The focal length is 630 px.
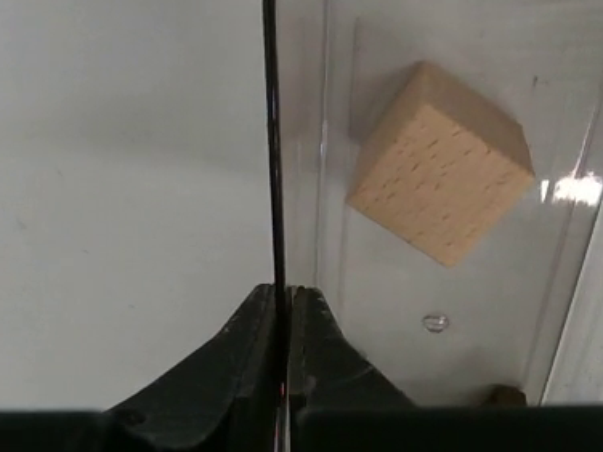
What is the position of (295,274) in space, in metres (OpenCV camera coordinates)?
(-0.002, 0.015, 0.193)

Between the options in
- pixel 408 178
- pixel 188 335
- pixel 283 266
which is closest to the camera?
pixel 408 178

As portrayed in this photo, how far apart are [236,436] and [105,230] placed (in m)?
0.140

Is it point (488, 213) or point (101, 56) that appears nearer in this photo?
point (488, 213)

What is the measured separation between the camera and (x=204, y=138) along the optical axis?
0.175 metres

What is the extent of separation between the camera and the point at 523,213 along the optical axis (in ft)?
0.552

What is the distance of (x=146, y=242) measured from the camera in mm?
198

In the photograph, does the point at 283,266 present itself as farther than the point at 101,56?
Yes

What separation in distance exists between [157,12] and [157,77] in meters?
0.017

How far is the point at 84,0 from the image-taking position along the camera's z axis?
0.530 ft

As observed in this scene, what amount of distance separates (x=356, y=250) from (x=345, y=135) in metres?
0.036

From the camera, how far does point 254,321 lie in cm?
11.7

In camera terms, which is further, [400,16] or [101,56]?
[101,56]

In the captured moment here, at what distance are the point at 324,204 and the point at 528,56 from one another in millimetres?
66

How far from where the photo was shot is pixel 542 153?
0.158m

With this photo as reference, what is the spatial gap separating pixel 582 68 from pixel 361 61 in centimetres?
5.2

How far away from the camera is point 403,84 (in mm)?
156

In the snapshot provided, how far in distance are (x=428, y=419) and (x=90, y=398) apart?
0.234 m

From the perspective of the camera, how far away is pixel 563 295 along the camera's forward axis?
0.586 ft

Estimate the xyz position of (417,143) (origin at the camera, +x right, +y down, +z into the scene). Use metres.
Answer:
(0.025, -0.018, 0.134)

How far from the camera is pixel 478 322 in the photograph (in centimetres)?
18.9

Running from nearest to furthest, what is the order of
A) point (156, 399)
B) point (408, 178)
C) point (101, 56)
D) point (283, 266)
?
1. point (156, 399)
2. point (408, 178)
3. point (101, 56)
4. point (283, 266)

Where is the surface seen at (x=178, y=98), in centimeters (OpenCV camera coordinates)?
(-3.3, -3.4, 17.0)
